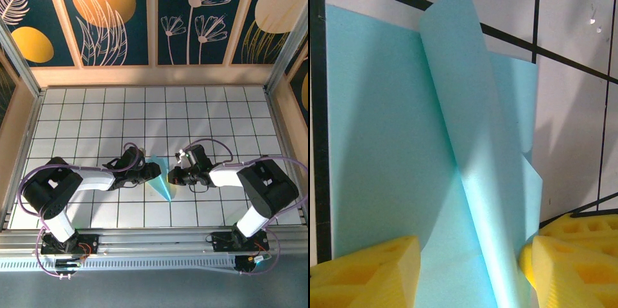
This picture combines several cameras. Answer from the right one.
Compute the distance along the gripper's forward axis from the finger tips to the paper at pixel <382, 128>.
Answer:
10 mm
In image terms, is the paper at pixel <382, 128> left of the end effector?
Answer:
yes
